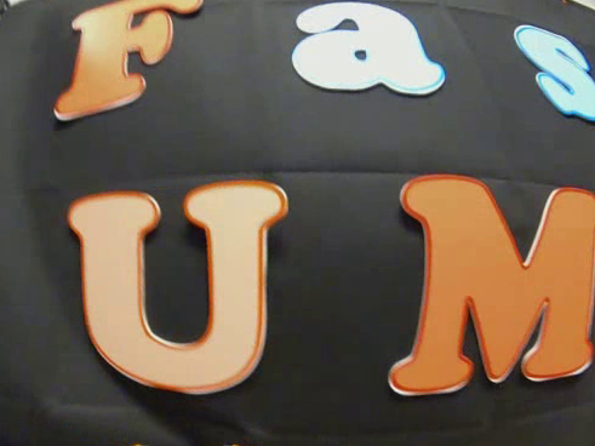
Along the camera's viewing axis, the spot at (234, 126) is 0.591 m out.
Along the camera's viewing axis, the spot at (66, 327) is 0.531 m out.
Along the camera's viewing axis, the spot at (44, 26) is 0.661 m out.
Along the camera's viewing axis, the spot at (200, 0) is 0.678 m out.
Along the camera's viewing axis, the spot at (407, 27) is 0.620 m out.
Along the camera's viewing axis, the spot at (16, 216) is 0.556 m out.
